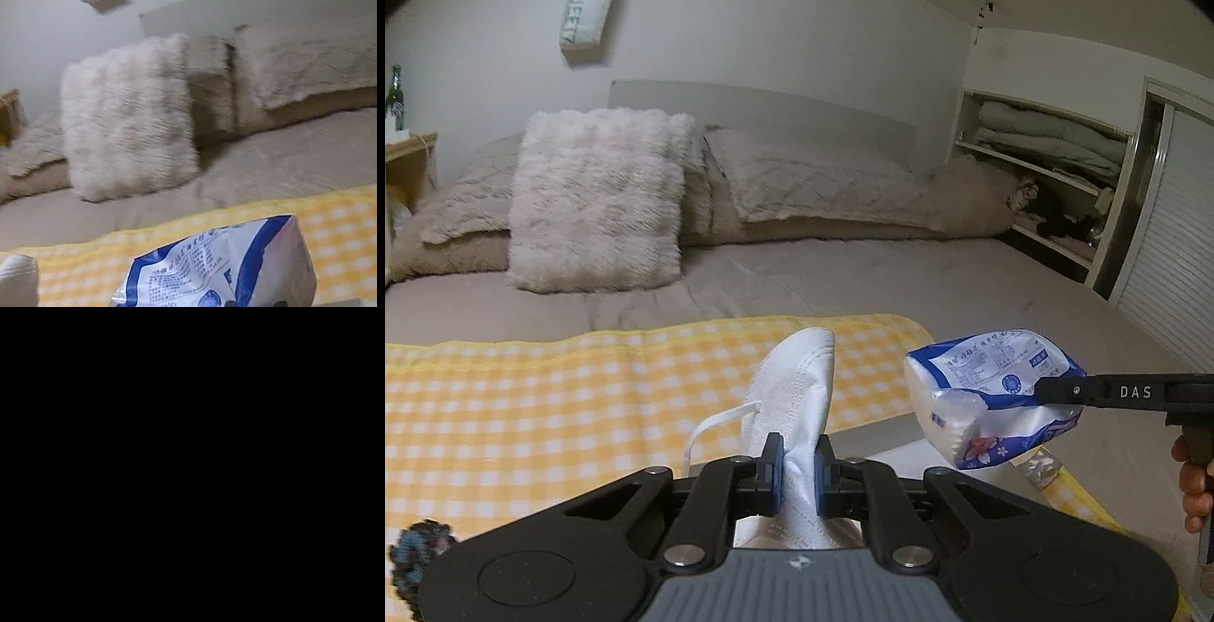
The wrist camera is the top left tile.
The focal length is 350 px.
Operator: Estimate how far from the lens the spot at pixel (x=143, y=298) is. Answer in cm. Roughly is fine. Don't use digits.
Robot: fourteen centimetres
Operator: Does the gap between the lens and the spot at pixel (x=119, y=271) exceed 40 centimetres? True or false?
Robot: true
Operator: Tell me if the spot at pixel (x=98, y=241) is farther away than the spot at pixel (x=22, y=139). True or false?
Robot: false
Operator: Less than 40 centimetres between the lens and the spot at pixel (x=95, y=195)? True or false?
Robot: false
Operator: Distance of the spot at pixel (x=79, y=193) from camera < 120 centimetres? True or false?
Robot: true
Operator: Can you measure the spot at pixel (x=211, y=104) to the spot at pixel (x=119, y=271)? Answer in cm. Roughly is fine. Don't use digits.
Robot: fifty centimetres
